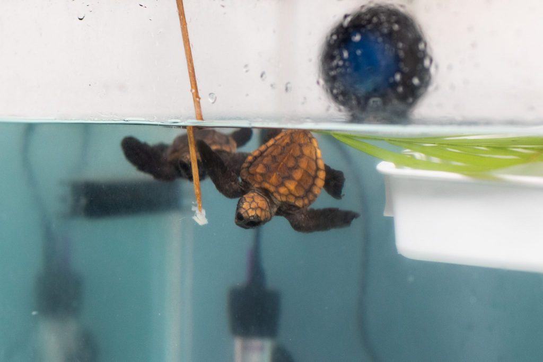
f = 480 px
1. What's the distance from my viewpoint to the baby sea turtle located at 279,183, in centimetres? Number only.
23.2
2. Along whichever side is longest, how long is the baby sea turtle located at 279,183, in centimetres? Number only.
8.0
